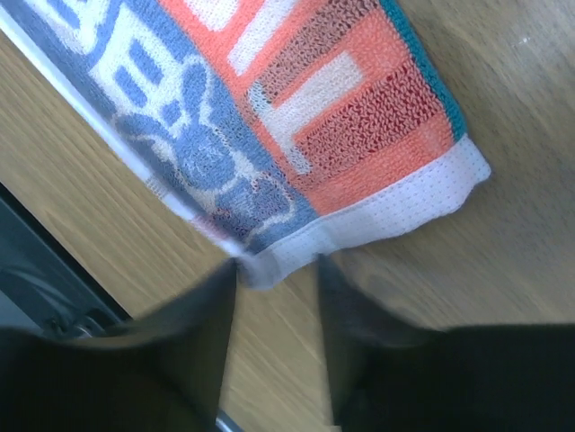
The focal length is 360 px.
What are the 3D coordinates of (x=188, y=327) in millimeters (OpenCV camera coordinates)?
(-22, 24, 78)

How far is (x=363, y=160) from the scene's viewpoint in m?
0.12

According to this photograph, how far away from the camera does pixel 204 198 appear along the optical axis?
159 mm

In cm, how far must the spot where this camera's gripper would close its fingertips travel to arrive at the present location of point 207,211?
4.1

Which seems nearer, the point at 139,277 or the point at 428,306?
the point at 428,306

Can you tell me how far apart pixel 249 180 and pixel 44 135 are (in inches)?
5.61

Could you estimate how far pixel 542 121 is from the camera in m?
0.11

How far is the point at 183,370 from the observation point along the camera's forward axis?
0.239ft

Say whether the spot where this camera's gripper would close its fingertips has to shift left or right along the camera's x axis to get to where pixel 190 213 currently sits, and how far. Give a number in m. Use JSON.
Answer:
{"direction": "left", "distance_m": 0.041}

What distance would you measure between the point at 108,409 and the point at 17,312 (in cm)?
38.3

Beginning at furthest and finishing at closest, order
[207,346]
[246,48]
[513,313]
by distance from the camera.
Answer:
[513,313] → [246,48] → [207,346]

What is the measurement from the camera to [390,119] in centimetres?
10.6

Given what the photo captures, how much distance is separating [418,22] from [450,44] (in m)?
0.01

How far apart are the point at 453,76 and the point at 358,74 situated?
0.03 metres

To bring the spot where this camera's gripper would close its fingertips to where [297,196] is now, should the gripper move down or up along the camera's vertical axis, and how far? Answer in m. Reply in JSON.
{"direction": "up", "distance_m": 0.028}

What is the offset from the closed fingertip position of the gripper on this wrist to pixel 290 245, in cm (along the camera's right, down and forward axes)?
(0.6, -0.8, 0.4)

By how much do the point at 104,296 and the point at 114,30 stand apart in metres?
0.20

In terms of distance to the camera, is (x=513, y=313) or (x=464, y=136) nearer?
(x=464, y=136)

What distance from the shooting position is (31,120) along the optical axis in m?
0.20

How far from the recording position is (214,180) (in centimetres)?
15.2

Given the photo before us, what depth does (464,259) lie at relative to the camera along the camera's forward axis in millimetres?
138

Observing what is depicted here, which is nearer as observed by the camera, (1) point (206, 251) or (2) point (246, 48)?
(2) point (246, 48)

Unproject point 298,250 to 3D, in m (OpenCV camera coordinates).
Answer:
(0.004, 0.014, 0.153)

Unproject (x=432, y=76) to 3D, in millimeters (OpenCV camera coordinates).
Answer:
(41, -40, 100)

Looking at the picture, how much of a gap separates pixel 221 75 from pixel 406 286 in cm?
11.4

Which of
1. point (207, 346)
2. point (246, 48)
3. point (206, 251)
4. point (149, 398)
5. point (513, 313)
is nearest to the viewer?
point (149, 398)

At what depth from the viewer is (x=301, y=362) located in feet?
0.69
